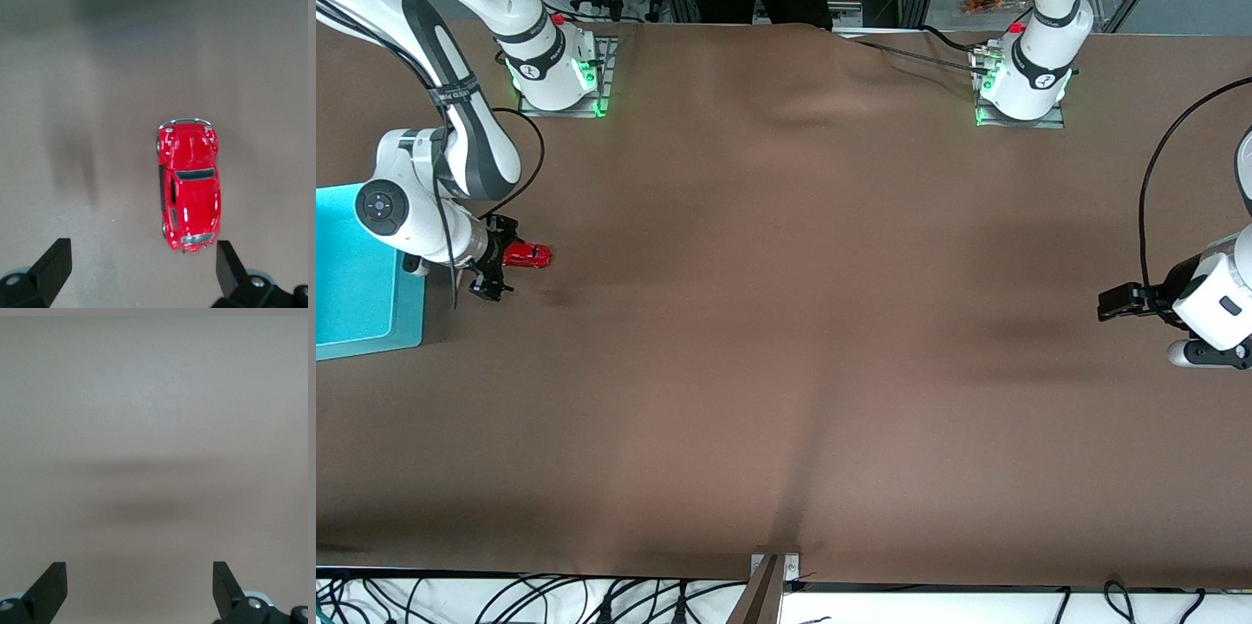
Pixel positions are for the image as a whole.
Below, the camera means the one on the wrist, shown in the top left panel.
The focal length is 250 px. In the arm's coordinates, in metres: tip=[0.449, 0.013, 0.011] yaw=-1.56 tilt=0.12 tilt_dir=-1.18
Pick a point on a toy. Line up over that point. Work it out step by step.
Toy: at (190, 196)
Going straight down, the gripper lands at: (144, 228)
Offset right in the picture ≈ 0.028 m
Offset up in the picture ≈ 0.034 m
Picture right, in the arm's axes = (cos(yaw), sin(yaw)) = (cos(-1.56), sin(-1.56)) = (0.011, -1.000)
Picture up, in the arm's axes = (-sin(yaw), cos(yaw)) = (1.000, 0.011)
Move = offset right × picture right + offset up × picture up = 0.028 × (0.011, -1.000) + 0.034 × (1.000, 0.011) = (0.034, -0.028) m
Goal = tip + move = (0.449, 0.013) + (0.034, -0.028) = (0.483, -0.015) m
Length of the move = √(0.034² + (-0.028)²) = 0.044 m
Lined up before the move (within 0.02 m)? 0.044 ≥ 0.02, so no
